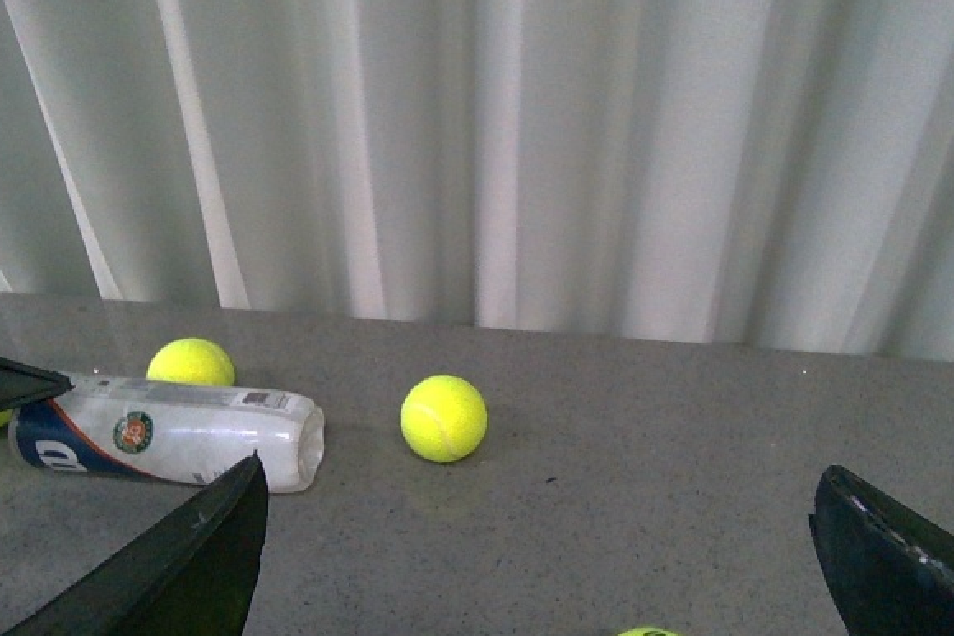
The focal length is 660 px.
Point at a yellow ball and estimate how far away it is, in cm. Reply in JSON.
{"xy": [444, 408], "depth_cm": 50.3}
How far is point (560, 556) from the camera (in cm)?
44.9
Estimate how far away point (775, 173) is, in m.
0.633
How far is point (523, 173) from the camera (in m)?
0.624
